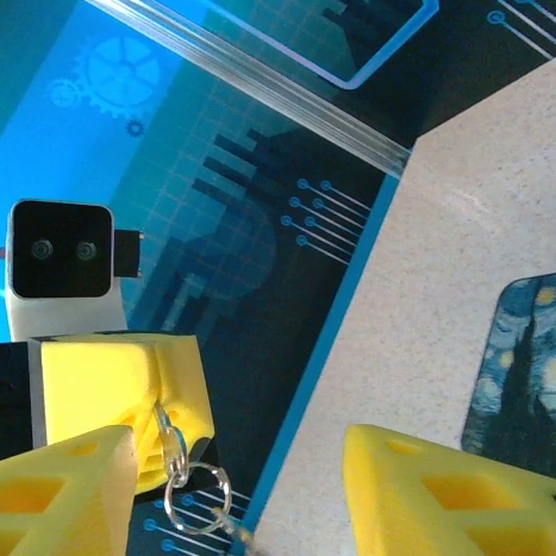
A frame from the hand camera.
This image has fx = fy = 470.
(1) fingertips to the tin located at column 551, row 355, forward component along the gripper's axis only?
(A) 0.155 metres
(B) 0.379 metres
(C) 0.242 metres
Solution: (A) 0.155 metres
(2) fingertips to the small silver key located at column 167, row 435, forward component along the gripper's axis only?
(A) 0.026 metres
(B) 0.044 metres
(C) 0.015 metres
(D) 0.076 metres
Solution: (A) 0.026 metres
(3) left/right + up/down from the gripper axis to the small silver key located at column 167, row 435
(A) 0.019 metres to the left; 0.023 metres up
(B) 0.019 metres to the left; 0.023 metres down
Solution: (B) 0.019 metres to the left; 0.023 metres down
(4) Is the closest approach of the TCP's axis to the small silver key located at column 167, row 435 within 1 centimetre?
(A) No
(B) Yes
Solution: (A) No
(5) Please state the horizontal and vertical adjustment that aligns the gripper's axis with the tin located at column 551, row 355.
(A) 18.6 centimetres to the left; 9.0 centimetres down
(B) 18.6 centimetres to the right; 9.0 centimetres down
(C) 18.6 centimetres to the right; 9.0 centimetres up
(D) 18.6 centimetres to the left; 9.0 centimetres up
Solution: (B) 18.6 centimetres to the right; 9.0 centimetres down
